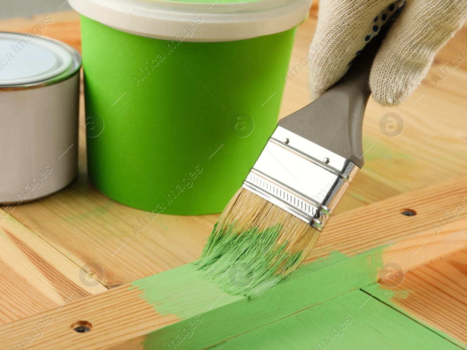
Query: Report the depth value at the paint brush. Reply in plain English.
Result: Roughly 18.2 inches from the viewpoint.
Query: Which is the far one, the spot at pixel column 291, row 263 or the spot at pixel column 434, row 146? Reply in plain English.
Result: I'd go with the spot at pixel column 434, row 146.
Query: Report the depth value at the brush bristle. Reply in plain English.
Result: I'd estimate 18.4 inches.
